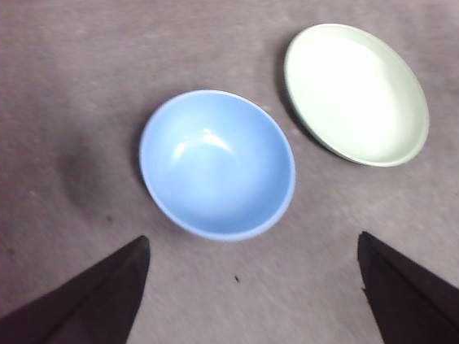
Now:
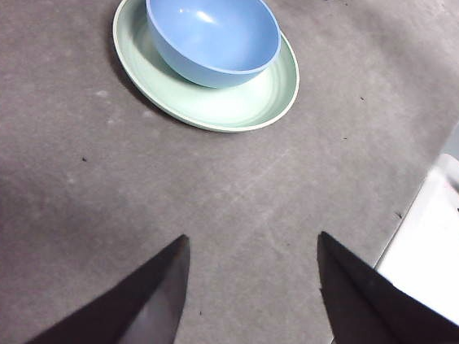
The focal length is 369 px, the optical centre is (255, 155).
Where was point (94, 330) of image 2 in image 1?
on the gripper
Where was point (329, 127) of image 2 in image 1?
[442, 180]
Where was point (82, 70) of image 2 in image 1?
[255, 86]
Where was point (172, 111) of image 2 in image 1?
[318, 135]
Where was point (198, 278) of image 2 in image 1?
[311, 276]
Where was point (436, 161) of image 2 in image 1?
out of view
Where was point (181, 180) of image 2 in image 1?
[311, 192]
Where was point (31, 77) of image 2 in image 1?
[221, 85]
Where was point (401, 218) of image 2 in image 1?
out of view
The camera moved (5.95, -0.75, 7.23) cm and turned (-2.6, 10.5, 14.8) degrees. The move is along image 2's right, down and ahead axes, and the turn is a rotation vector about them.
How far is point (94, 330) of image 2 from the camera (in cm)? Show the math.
Same point in image 1: it moves with the camera, so can't triangulate
Estimated depth ≈ 7.2 cm
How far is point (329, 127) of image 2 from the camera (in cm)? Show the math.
Same point in image 1: (442, 180)
Lens distortion: small
Without the rotation = (442, 180) rotated by (2.6, -10.5, -14.8) degrees = (362, 125)
Shift in x = 362 - 329 = 33 px
Pixels from centre = 362 - 255 = 107 px
Depth = (focal length * move right - pixels from centre * move ahead) / shift = (369 * 5.95 - 107 * 7.23) / 33 = (2195.55 - 773.61) / 33 = 1421.94 / 33 = 43.1 cm
